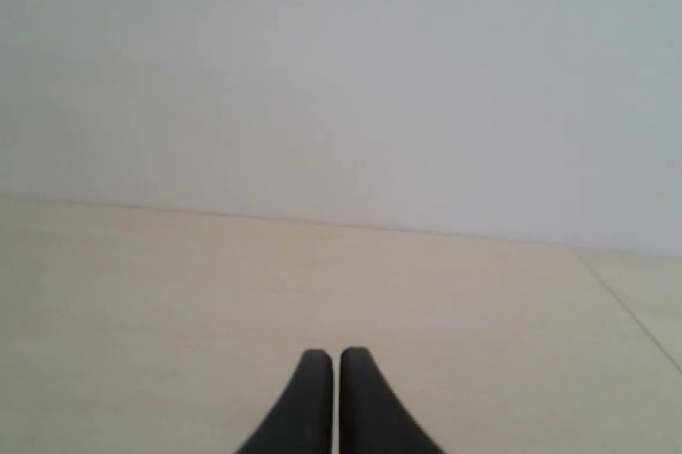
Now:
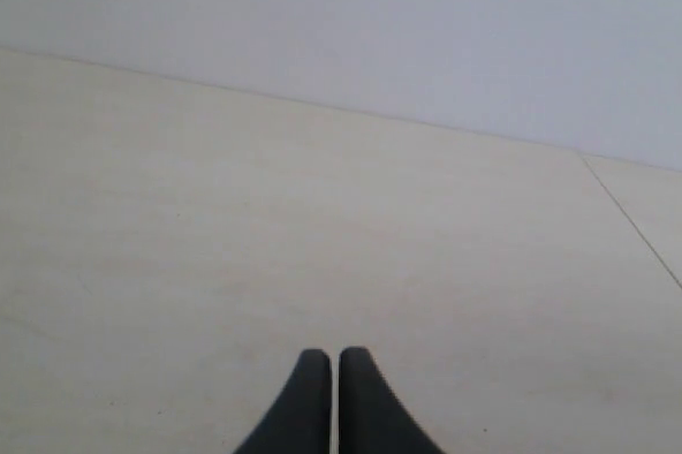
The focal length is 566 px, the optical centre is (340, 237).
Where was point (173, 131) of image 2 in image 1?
[184, 265]
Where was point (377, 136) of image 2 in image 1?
[378, 250]
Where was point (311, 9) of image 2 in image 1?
[307, 142]
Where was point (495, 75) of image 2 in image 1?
[484, 185]
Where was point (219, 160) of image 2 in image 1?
[228, 289]
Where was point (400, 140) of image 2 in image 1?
[400, 252]
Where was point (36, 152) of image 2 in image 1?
[56, 298]
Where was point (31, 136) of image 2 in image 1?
[51, 283]
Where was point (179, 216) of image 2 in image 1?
[191, 349]
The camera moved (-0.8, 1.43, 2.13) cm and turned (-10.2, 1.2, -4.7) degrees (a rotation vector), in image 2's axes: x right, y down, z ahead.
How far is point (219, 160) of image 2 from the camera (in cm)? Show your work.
Same point in image 1: (228, 289)
Lens distortion: small
Without the rotation = (228, 289) rotated by (10.2, -1.2, 4.7) degrees = (216, 178)
Disparity in y = 178 - 160 = 18 px
Pixels from centre = 178 - 237 = -59 px
Depth = (focal length · move down - pixels from centre · move ahead) / disparity = (566 · 1.43 - (-59) · 2.13) / 18 = (809.38 - (-125.67)) / 18 = 935.05 / 18 = 51.9 cm
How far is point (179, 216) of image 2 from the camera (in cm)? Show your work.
Same point in image 1: (191, 349)
Lens distortion: small
Without the rotation = (191, 349) rotated by (10.2, -1.2, 4.7) degrees = (176, 234)
Disparity in y = 234 - 216 = 18 px
Pixels from centre = 234 - 237 = -3 px
Depth = (focal length · move down - pixels from centre · move ahead) / disparity = (566 · 1.43 - (-3) · 2.13) / 18 = (809.38 - (-6.39)) / 18 = 815.77 / 18 = 45.3 cm
